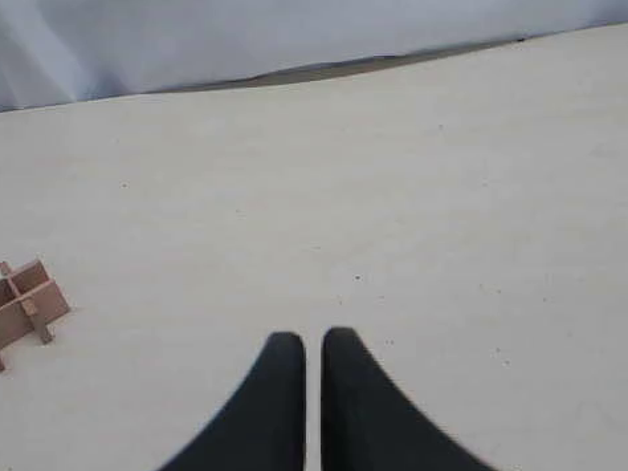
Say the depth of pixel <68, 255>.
It's 18 in away.
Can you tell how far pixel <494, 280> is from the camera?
It's 15 in away.
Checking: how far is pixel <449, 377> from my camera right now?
The depth is 13 in.
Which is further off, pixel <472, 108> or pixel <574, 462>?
Pixel <472, 108>, I'd say.
